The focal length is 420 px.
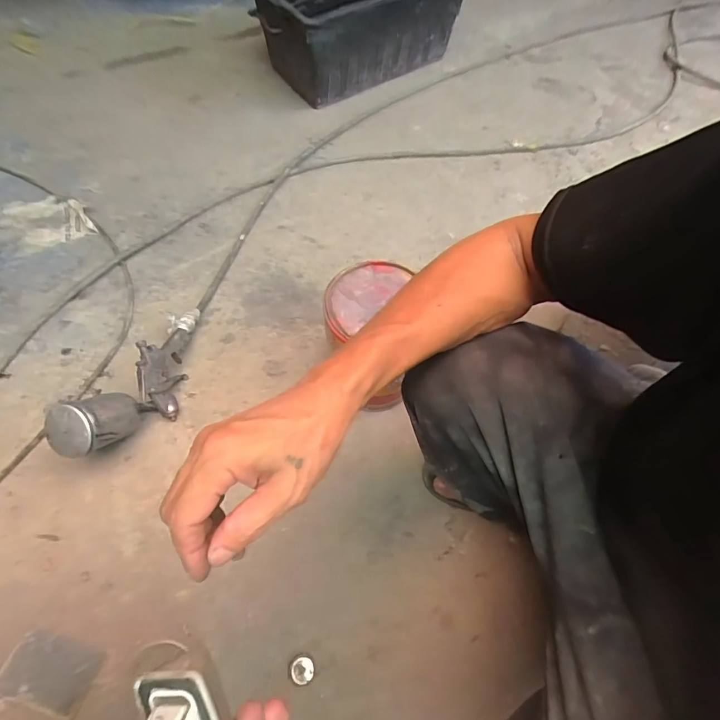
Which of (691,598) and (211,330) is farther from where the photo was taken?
(211,330)

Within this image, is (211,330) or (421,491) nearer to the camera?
(421,491)

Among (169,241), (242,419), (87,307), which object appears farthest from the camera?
(169,241)

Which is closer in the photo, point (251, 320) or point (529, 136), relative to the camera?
point (251, 320)

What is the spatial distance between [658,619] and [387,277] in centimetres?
48.5

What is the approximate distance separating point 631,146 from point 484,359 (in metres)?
0.937

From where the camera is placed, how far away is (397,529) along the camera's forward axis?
64.8 centimetres

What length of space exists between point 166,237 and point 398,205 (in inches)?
20.19

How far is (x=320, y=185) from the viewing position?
0.946 metres

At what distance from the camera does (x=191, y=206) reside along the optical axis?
0.946 m

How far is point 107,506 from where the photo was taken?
65.5 centimetres

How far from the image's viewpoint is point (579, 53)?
3.569 feet

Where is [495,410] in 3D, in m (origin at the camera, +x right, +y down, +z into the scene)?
(0.107, 0.040, 0.329)

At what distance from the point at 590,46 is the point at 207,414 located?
131.6cm

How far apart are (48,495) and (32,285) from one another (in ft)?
1.431

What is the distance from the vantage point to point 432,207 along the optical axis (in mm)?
929

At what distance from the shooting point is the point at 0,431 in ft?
2.271

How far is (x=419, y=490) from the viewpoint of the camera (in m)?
0.670

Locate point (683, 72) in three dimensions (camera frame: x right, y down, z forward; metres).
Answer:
(0.822, -0.732, 1.064)

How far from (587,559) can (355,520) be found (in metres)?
0.383

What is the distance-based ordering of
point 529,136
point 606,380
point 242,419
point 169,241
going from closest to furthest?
point 242,419, point 606,380, point 169,241, point 529,136

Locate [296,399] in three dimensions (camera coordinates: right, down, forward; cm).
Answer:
(-4.1, 2.5, 26.8)

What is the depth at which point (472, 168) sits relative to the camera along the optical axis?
95.5 cm
